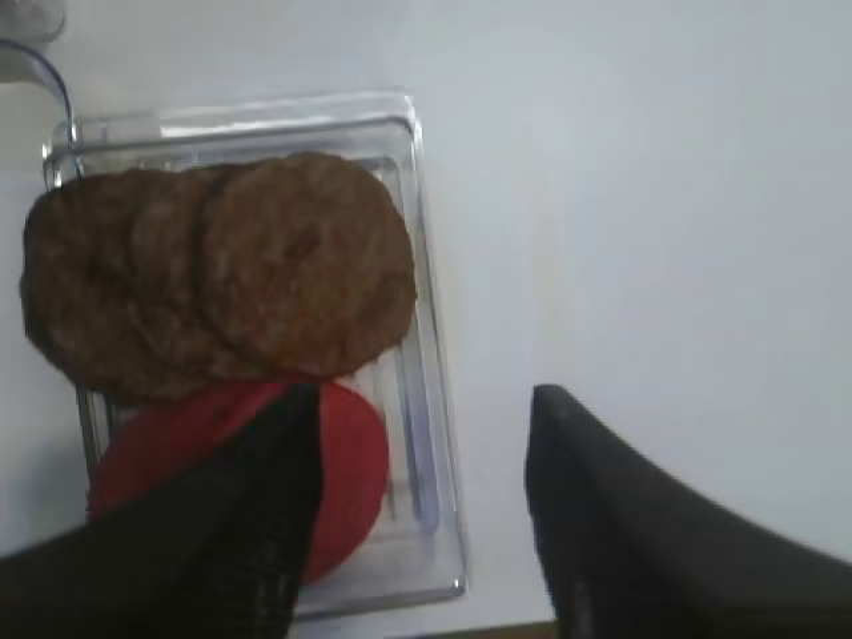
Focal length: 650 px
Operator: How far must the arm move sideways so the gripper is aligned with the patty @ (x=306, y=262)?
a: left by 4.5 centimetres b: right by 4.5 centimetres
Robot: a
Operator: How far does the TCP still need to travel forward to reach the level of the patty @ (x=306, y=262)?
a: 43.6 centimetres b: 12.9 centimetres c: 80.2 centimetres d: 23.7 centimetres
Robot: b
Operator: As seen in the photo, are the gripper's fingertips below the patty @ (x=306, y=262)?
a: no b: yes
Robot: b
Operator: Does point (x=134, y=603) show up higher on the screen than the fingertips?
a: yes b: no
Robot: b
